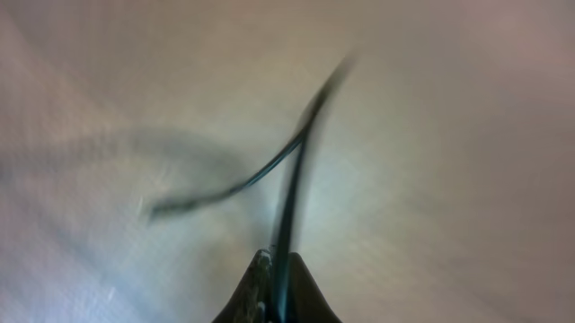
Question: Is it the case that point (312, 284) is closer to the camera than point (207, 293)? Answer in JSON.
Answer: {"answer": true}

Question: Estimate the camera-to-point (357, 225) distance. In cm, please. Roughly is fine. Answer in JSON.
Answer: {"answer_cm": 21}

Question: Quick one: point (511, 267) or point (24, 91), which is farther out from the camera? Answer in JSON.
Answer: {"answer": "point (511, 267)"}

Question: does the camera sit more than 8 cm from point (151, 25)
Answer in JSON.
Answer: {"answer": true}

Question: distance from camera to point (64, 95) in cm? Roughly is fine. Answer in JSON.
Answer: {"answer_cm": 19}

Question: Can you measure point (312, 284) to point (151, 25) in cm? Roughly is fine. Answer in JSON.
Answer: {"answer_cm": 20}

